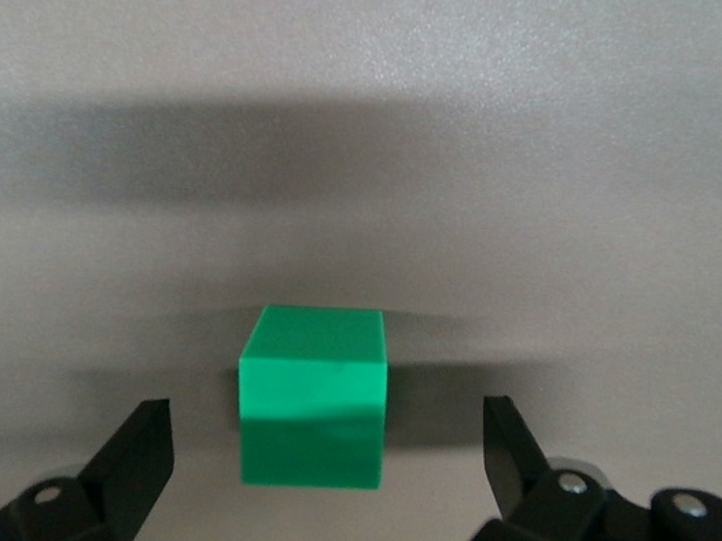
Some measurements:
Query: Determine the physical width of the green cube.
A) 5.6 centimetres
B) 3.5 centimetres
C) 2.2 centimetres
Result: B
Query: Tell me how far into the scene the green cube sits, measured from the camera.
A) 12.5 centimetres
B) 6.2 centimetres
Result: A
